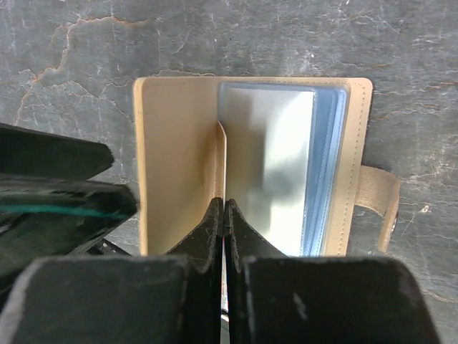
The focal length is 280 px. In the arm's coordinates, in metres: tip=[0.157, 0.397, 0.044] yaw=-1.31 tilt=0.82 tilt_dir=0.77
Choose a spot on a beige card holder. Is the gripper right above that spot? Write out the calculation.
Beige card holder: at (180, 134)
Spot straight below the gripper: (245, 193)
Offset right in the picture ~ -0.012 m
Offset up in the picture ~ 0.039 m
Picture right, in the arm's axes = (cos(yaw), sin(yaw)) = (cos(-1.31), sin(-1.31)) = (0.258, -0.966)
Picture up, in the arm's axes = (-sin(yaw), cos(yaw)) = (0.966, 0.258)
Move = offset right * picture right + offset up * picture up = -0.012 * (0.258, -0.966) + 0.039 * (0.966, 0.258) = (0.035, 0.022) m
Target = tip + move = (0.157, 0.397) + (0.035, 0.022) = (0.192, 0.419) m
Length of the move = sqrt(0.035**2 + 0.022**2) = 0.041 m
Lined up (within 0.02 m)? 0.041 >= 0.02, so no
